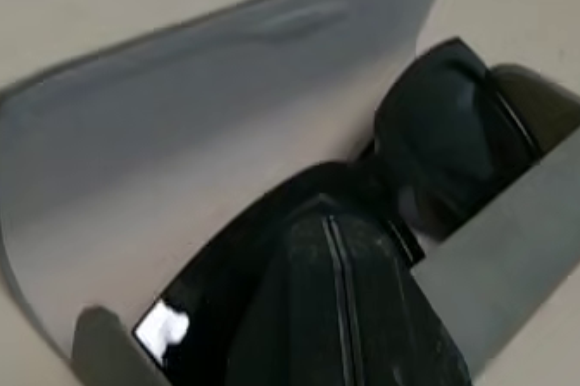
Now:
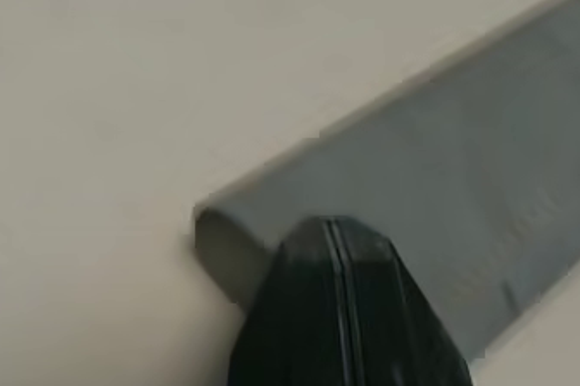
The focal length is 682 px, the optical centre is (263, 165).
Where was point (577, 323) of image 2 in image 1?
[549, 340]
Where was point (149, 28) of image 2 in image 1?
hidden
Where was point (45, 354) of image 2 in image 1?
[37, 324]
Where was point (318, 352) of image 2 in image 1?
on the gripper
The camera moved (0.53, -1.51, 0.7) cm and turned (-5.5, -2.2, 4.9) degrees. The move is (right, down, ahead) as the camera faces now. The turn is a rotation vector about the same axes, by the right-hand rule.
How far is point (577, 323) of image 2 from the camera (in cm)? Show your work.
In image 1: (549, 340)
Lens distortion: small
Without the rotation = (549, 340) rotated by (5.5, 2.2, -4.9) degrees = (586, 248)
Shift in y = 248 − 323 = -75 px
Pixels from centre = 248 − 165 = 83 px
Depth = (focal length × move down − pixels from centre × move ahead) ÷ shift = (682 × (-1.51) − 83 × 0.7) ÷ (-75) = (-1029.82 − 58.1) ÷ (-75) = -1087.92 ÷ (-75) = 14.5 cm
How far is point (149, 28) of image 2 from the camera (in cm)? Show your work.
In image 1: hidden, so can't triangulate
Estimated depth ≈ 21.4 cm
